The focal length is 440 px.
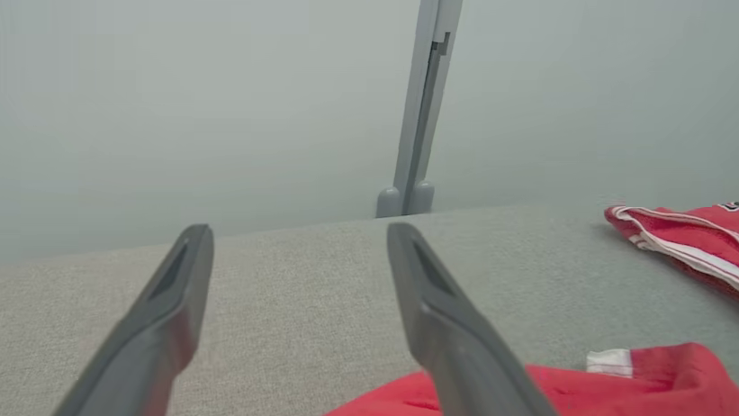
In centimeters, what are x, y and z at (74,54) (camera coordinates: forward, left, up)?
(52.2, 38.1, 19.8)

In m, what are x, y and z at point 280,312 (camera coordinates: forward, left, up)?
(0.360, 0.071, -0.084)

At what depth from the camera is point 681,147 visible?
1.022 meters

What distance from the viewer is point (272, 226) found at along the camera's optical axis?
780 mm

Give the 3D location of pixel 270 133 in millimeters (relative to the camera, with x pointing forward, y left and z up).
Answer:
(681, 153, 114)

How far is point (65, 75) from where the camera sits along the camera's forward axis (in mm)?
531

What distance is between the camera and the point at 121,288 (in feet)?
1.224

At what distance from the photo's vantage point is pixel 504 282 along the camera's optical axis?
0.416m

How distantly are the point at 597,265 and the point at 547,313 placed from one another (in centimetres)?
10.4

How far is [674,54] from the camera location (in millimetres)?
865

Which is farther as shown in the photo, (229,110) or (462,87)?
(462,87)

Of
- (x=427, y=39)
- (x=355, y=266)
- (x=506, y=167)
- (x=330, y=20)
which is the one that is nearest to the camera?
(x=355, y=266)

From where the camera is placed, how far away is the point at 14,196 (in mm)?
593

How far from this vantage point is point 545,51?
77.4 centimetres

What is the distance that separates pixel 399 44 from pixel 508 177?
14.94 inches

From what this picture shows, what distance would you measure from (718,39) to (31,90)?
3.799 ft

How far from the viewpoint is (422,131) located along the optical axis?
78.8cm

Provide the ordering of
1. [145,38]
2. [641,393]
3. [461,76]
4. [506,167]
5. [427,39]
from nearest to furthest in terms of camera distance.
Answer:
1. [641,393]
2. [145,38]
3. [427,39]
4. [461,76]
5. [506,167]

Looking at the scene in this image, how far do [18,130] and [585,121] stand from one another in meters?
0.952

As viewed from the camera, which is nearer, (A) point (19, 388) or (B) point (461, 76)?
(A) point (19, 388)

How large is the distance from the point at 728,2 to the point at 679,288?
69.9cm

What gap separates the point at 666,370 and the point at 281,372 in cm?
23.2

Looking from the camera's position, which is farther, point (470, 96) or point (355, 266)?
point (470, 96)
